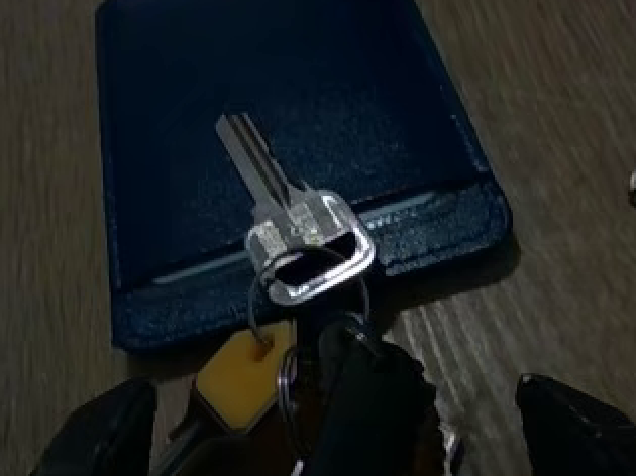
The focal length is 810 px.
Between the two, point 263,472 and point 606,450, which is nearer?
point 606,450

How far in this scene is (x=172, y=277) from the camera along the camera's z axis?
0.466 ft

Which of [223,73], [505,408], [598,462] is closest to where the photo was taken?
[598,462]

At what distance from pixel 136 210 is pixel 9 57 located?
0.238 feet

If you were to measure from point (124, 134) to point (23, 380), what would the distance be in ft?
0.178

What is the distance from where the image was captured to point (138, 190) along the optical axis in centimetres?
15.6

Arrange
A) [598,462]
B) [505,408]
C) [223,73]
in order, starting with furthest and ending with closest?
1. [223,73]
2. [505,408]
3. [598,462]

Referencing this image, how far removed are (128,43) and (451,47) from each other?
72mm

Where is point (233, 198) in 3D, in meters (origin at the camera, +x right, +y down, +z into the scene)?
(-0.016, -0.007, 0.149)

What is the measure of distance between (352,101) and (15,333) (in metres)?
0.078

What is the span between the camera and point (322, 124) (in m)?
0.154

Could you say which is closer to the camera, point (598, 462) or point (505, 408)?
point (598, 462)

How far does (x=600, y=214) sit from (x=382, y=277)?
38 mm

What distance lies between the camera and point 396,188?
0.463 feet

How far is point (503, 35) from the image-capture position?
6.48 inches

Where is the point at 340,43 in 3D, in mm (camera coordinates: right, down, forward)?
(4, -39, 166)

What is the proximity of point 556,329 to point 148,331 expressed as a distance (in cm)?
6.7

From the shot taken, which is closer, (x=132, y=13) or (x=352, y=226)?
(x=352, y=226)

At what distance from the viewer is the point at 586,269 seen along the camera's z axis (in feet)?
0.432

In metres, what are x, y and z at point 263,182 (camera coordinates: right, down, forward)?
(-0.010, -0.010, 0.147)

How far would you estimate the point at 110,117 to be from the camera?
0.171 m

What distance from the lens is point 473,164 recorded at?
14.0 centimetres

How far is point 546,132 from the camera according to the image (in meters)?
0.149
